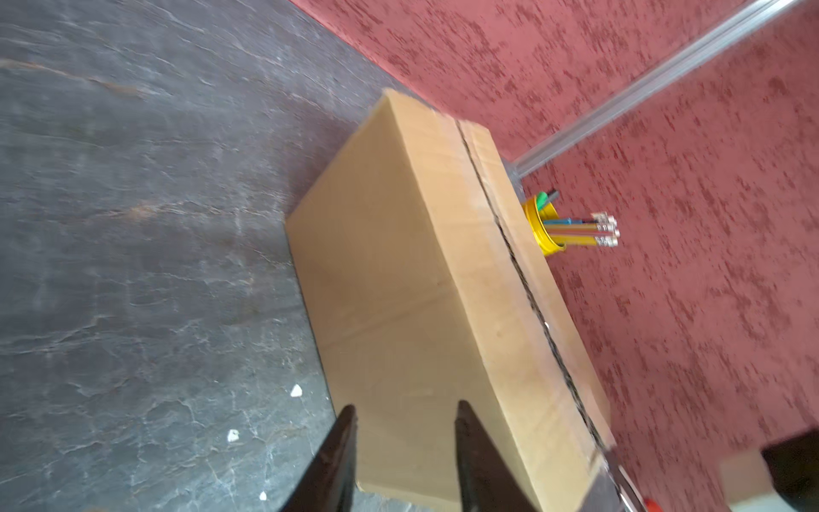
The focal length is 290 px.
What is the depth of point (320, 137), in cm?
34.9
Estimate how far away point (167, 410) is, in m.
0.180
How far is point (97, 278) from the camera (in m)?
0.180
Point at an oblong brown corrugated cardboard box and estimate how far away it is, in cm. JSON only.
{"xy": [413, 248], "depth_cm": 16.1}
